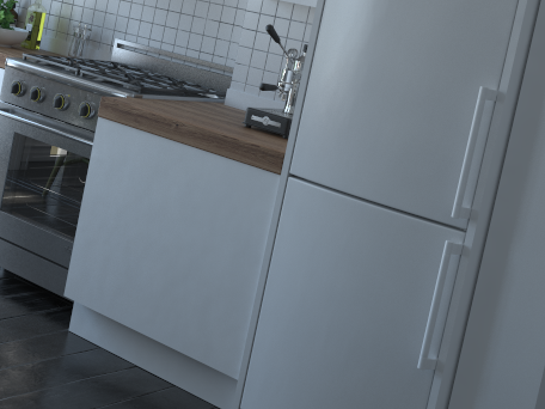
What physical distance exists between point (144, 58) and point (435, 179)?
1.98m

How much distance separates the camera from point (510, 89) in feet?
9.54

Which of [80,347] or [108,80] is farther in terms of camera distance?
[108,80]

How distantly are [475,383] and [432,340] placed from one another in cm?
16

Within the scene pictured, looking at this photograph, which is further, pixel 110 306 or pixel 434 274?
pixel 110 306

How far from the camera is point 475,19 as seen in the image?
291cm

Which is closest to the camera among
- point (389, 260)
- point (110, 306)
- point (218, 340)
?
point (389, 260)

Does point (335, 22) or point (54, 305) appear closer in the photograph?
point (335, 22)

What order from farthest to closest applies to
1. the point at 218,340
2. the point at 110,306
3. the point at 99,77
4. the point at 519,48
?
the point at 99,77
the point at 110,306
the point at 218,340
the point at 519,48

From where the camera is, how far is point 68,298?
4.04 metres

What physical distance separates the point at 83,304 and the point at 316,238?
100cm

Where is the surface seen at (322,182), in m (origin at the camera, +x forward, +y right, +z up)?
(3.18, 0.14, 0.07)

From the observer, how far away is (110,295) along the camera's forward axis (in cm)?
368

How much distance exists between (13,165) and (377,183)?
173 centimetres

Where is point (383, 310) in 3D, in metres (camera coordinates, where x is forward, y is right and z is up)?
(3.10, 0.31, -0.29)

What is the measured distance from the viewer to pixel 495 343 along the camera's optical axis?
3.03 m

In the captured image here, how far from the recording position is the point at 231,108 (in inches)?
164

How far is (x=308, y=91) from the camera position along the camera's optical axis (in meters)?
3.21

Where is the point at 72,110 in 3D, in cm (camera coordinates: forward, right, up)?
(399, -77, 35)

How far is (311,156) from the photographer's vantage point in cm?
321

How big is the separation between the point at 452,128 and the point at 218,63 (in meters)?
1.65

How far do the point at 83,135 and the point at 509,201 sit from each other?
1.69m

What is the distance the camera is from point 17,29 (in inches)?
190
